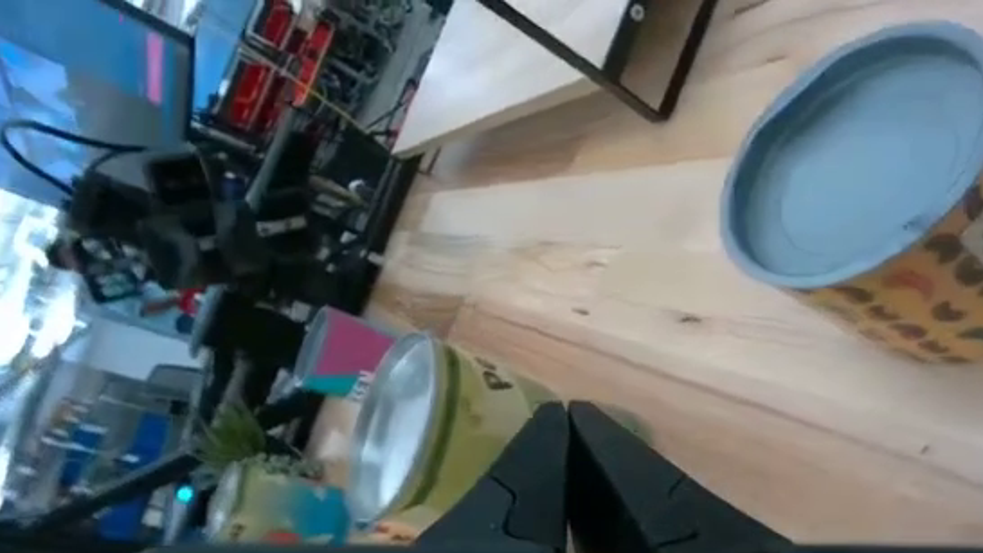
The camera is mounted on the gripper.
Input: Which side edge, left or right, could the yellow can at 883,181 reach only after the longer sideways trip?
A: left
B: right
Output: A
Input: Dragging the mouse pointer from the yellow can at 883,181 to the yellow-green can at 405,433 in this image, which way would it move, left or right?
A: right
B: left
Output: B
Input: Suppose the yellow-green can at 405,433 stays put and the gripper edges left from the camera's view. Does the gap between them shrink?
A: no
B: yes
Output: B
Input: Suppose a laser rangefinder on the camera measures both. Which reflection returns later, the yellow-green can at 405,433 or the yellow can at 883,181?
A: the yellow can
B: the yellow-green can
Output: B
